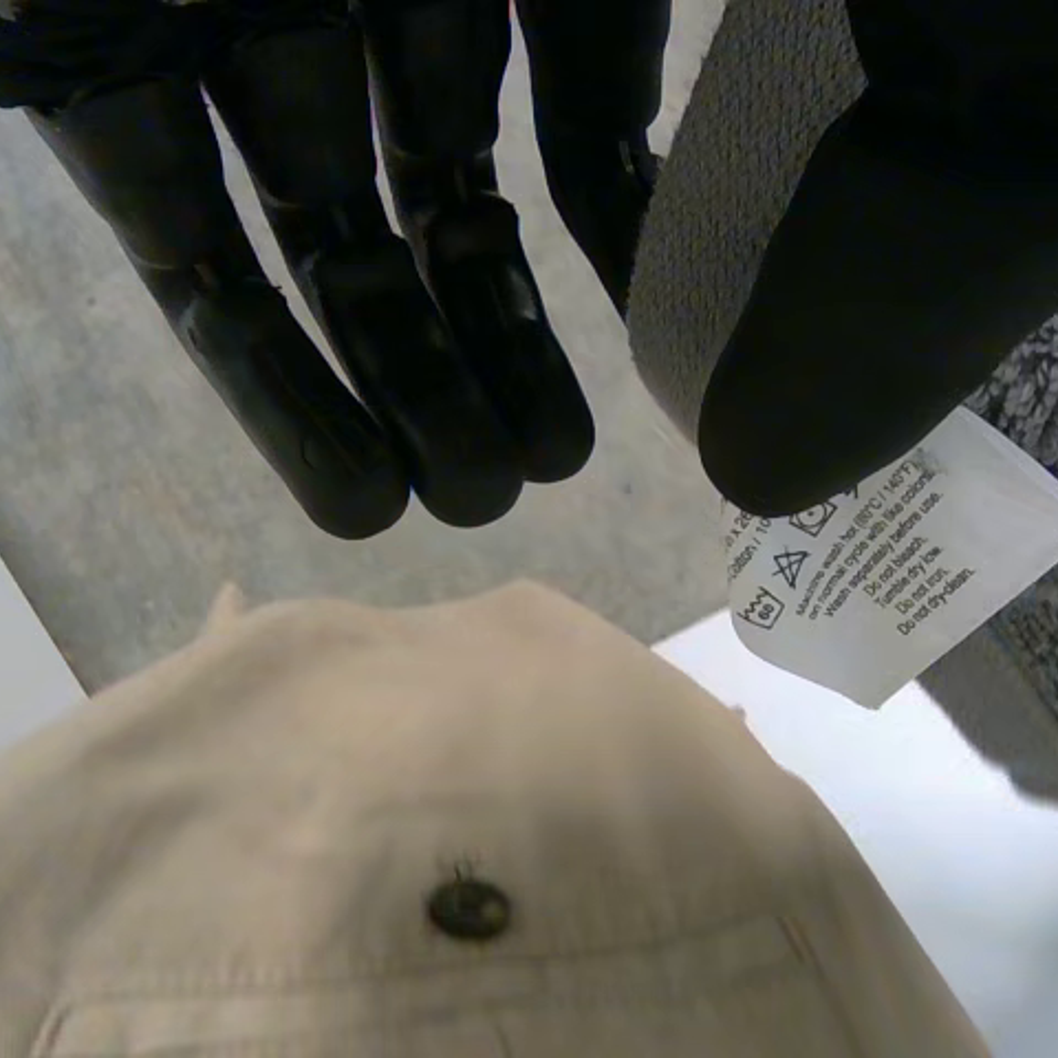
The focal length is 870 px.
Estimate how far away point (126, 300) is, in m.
0.510
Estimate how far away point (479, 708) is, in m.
0.253
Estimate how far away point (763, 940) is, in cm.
16.4
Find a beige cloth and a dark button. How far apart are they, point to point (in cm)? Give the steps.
Beige cloth: pixel (404, 860), depth ≈ 17.9 cm
Dark button: pixel (468, 904), depth ≈ 16.7 cm
Offset across the image ≈ 1.5 cm
Depth offset = 17.9 − 16.7 = 1.2 cm
Distance = √(offset across the image² + depth offset²) = √(1.5² + 1.2²) = 1.9 cm
